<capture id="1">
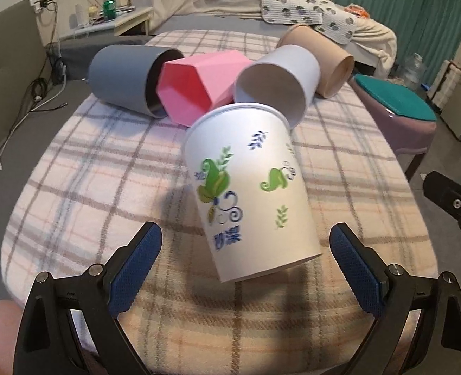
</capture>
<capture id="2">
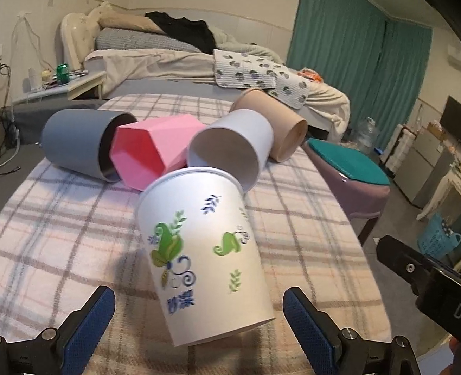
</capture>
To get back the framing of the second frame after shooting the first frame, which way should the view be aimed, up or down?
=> Up
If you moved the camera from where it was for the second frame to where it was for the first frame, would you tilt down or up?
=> Down
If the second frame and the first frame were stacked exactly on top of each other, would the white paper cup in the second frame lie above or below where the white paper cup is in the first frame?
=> Below
